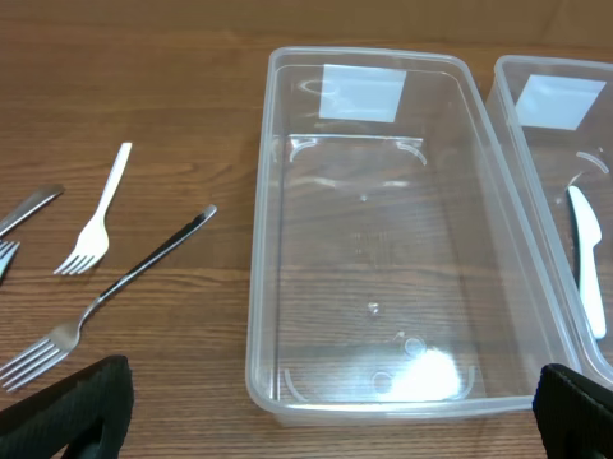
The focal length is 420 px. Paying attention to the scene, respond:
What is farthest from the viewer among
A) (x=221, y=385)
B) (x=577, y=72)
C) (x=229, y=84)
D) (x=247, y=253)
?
(x=229, y=84)

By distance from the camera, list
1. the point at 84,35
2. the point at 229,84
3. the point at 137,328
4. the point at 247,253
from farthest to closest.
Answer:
the point at 84,35, the point at 229,84, the point at 247,253, the point at 137,328

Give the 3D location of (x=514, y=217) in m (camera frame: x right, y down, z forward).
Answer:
(0.148, -0.009, 0.285)

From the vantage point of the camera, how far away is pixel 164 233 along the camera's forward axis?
377 millimetres

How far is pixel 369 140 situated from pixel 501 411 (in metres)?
0.31

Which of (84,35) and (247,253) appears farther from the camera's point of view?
(84,35)

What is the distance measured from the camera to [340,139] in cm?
45.3

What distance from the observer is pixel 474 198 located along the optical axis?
1.330 feet

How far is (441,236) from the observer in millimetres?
385

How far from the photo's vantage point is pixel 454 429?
0.29 meters

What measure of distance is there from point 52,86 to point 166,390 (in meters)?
0.39

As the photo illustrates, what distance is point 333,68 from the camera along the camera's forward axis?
38.8cm

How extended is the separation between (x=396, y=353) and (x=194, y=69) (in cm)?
41.1

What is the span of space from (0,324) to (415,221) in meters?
0.35

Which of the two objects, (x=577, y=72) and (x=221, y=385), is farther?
(x=577, y=72)

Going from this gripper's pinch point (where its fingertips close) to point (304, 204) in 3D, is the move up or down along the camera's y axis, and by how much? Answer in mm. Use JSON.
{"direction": "up", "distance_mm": 58}

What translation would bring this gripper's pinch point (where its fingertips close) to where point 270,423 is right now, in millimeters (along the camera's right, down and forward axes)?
(-31, 101, 193)

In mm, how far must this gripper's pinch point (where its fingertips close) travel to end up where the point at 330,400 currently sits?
222

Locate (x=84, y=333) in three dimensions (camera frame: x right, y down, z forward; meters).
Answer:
(-0.166, 0.079, 0.323)

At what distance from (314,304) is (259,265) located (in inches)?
4.26

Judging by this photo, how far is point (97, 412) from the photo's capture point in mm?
84

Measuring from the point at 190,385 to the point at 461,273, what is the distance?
0.787 feet

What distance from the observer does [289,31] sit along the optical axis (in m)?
0.57

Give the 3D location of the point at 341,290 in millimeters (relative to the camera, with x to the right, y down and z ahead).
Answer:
(30, 51, 349)

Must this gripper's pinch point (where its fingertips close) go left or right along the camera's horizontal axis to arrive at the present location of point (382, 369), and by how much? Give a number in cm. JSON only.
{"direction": "right", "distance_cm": 5.2}

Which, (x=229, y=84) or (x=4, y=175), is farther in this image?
(x=229, y=84)

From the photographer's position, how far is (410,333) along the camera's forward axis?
0.33 meters
